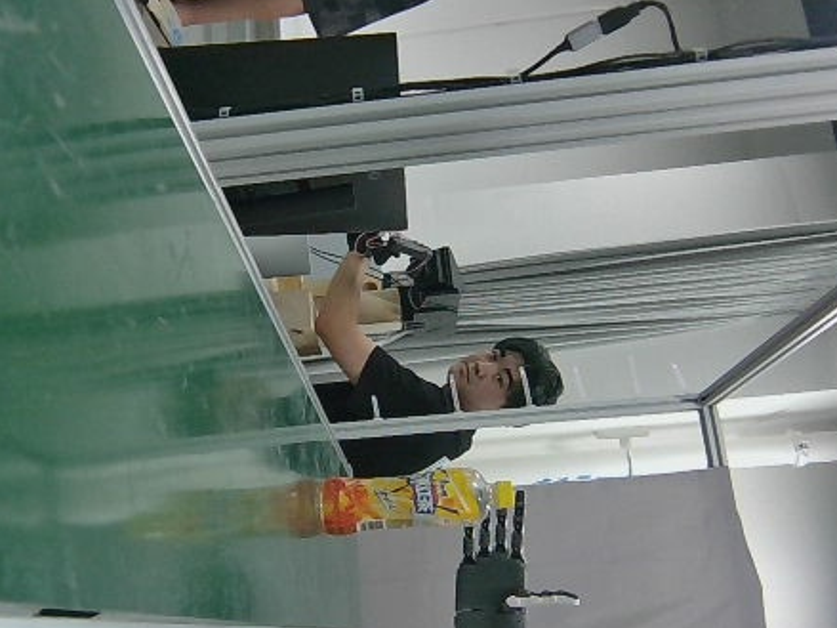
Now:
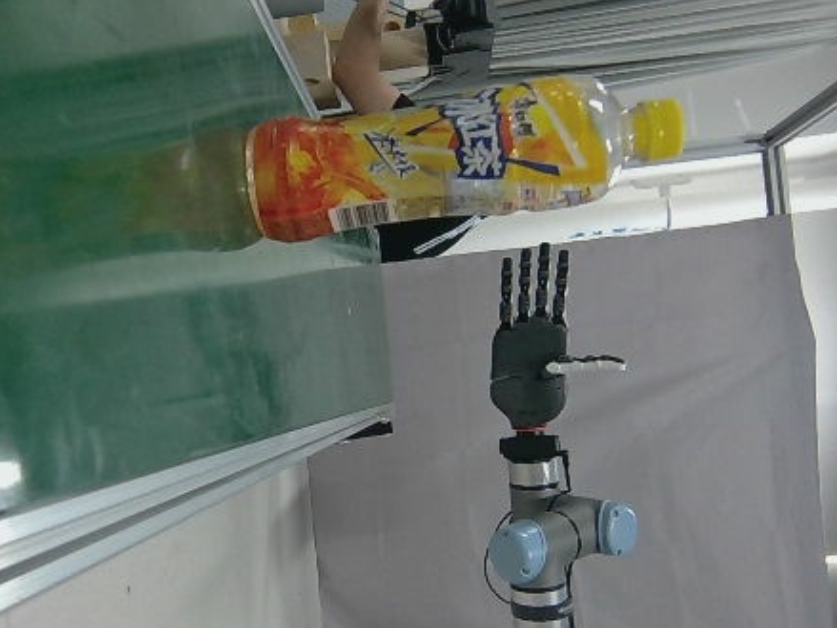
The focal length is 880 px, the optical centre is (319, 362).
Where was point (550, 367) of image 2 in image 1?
[509, 601]
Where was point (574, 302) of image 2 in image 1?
[530, 539]
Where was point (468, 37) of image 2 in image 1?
[436, 299]
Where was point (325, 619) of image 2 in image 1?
out of view
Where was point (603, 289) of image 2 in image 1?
[561, 529]
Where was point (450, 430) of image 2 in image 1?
out of view
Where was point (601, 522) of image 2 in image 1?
out of view
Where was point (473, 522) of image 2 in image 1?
out of view
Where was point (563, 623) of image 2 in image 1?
out of view
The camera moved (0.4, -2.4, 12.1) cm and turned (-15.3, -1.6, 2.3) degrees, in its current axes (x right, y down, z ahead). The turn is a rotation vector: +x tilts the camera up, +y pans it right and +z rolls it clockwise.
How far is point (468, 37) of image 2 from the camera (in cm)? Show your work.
Match in image 1: (436, 299)
Lens distortion: small
With the camera's turn undone = (436, 299) rotated by (15.3, 1.6, -2.3) degrees = (461, 46)
Shift in y = 46 − 37 = 9 px, too small to triangulate
Depth ≈ 201.0 cm
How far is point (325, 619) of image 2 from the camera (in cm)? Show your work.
Match in image 1: out of view, so can't triangulate
Depth ≈ 173.1 cm
